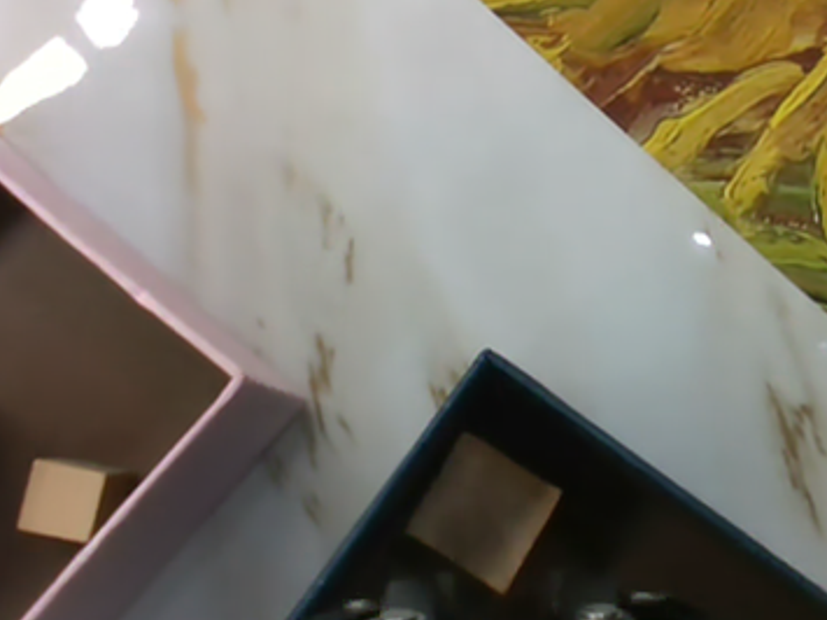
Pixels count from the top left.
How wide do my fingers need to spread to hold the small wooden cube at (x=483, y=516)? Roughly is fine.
Approximately 3 cm
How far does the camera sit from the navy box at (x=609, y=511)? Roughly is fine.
Approximately 30 cm
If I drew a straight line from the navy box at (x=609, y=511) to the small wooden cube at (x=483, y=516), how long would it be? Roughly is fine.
Approximately 4 cm
